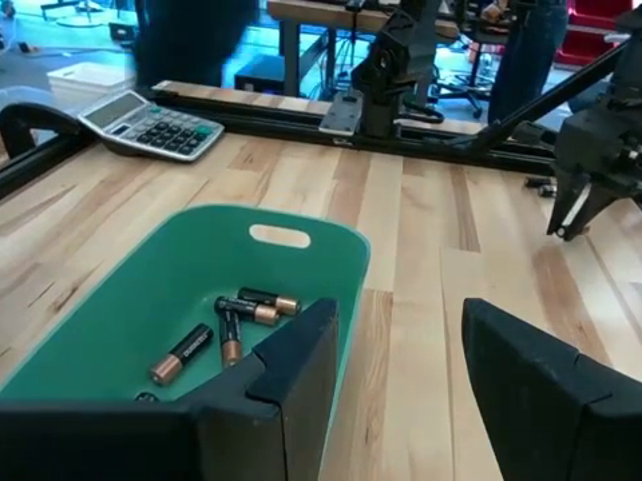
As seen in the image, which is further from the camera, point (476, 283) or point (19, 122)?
point (19, 122)

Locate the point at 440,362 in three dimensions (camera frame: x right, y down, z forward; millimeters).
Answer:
(90, 92, 318)

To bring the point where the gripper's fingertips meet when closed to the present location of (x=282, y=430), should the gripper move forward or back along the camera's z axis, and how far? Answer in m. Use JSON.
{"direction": "back", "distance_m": 0.051}

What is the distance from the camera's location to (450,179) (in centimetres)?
56.5

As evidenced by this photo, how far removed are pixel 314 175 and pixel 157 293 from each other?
294 millimetres

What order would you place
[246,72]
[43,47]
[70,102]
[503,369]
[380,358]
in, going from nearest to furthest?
[503,369] → [380,358] → [246,72] → [70,102] → [43,47]

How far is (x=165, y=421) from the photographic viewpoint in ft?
0.118

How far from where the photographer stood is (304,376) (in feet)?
0.222

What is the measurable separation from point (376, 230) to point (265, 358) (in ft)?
1.294

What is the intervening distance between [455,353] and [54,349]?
257 mm

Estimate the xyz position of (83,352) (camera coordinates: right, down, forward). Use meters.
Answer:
(-0.127, 0.060, 0.245)

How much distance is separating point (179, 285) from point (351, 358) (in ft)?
0.446

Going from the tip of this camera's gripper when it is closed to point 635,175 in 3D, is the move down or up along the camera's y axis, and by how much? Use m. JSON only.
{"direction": "up", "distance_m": 0.079}

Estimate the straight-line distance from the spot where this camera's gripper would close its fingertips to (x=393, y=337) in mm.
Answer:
238

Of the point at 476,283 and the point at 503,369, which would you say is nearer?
the point at 503,369

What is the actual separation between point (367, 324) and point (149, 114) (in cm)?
44.7

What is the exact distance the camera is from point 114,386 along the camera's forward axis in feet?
0.882

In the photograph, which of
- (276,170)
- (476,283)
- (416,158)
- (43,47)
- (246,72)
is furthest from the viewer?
(43,47)

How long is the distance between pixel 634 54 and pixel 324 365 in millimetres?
430

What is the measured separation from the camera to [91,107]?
0.577 meters

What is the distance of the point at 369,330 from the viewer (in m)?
0.341

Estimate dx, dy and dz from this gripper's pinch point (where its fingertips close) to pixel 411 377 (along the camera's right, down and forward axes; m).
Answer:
(0.044, 0.078, 0.198)

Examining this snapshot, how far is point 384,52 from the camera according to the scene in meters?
0.545

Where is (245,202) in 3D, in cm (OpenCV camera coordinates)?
(-8.2, -4.2, 49.2)

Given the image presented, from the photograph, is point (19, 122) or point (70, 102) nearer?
point (19, 122)

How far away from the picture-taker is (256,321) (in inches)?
13.27

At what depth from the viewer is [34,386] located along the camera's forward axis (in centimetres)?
21.4
